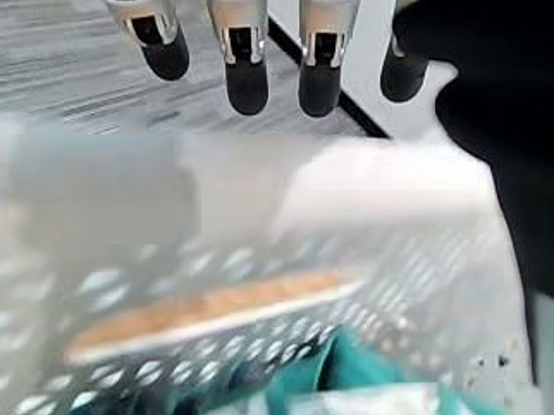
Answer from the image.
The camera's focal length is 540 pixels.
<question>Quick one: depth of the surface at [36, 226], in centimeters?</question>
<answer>Approximately 8.7 cm</answer>
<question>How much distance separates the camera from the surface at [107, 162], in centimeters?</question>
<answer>Approximately 8.9 cm</answer>
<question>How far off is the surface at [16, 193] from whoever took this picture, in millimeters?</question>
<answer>Approximately 82 mm</answer>
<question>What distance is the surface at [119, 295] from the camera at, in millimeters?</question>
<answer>Approximately 109 mm</answer>
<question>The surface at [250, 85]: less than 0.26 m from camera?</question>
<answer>Yes</answer>
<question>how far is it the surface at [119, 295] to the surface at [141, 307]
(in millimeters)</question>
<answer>Approximately 8 mm</answer>
